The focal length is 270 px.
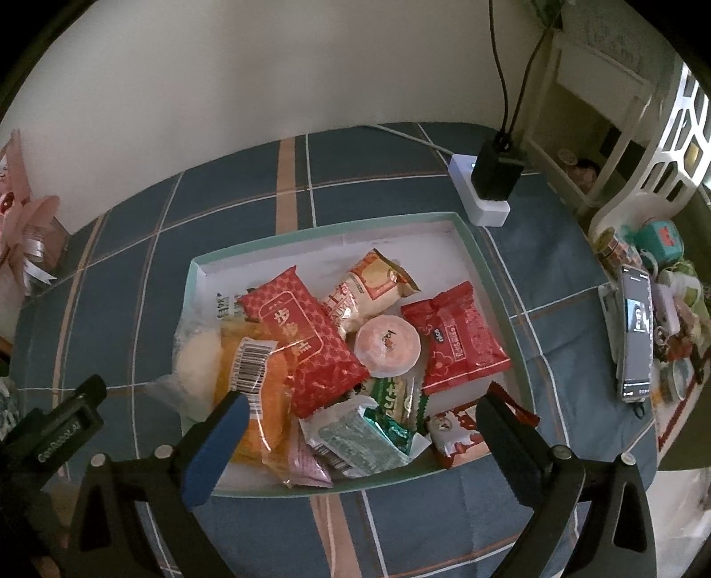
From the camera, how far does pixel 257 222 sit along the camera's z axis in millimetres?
304

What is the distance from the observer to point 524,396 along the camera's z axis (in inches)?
7.67

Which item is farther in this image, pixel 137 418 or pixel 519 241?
pixel 519 241

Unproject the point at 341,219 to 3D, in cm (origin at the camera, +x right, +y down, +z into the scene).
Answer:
(-2.2, -10.7, 30.0)

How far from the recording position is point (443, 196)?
0.32 meters

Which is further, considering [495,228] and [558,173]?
[558,173]

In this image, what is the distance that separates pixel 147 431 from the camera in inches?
7.88

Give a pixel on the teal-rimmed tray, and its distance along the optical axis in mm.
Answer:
(328, 231), 264 mm

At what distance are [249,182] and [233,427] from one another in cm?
36.1

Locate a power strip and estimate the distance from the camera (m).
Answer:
(489, 213), 0.281 m

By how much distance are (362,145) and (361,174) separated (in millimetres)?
82

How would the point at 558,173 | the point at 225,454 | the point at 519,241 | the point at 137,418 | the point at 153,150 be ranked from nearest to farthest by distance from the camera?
1. the point at 225,454
2. the point at 137,418
3. the point at 519,241
4. the point at 153,150
5. the point at 558,173

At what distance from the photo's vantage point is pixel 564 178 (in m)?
0.36

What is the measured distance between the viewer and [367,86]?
332 millimetres

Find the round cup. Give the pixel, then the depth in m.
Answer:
(386,345), 0.198 m

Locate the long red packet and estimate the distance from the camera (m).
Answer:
(306, 342), 0.197 m

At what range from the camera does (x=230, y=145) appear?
36.8 centimetres

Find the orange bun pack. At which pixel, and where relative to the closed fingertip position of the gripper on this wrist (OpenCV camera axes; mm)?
(257,377), offset (-60, 0, 15)

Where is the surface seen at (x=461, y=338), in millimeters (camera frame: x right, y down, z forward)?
(77, 20, 198)

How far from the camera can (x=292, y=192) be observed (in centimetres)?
32.4

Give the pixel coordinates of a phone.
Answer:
(635,328)

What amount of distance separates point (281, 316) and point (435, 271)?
0.513 ft

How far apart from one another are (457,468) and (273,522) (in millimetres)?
164
